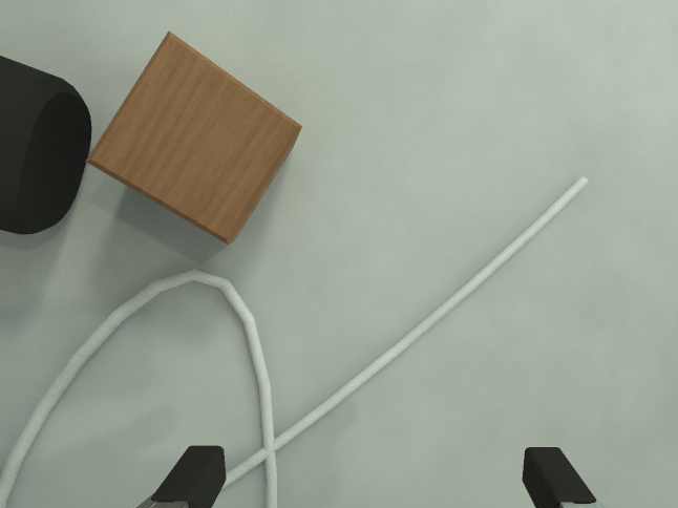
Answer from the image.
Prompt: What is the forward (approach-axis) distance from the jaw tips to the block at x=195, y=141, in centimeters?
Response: 3.5

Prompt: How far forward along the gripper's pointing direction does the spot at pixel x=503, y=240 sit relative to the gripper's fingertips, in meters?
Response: 0.101

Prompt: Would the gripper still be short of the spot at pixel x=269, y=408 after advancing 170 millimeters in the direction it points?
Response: Nope

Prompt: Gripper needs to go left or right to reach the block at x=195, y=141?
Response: left

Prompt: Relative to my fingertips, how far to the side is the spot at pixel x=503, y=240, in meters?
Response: right by 0.056

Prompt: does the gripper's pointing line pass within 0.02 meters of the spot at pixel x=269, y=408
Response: Nope

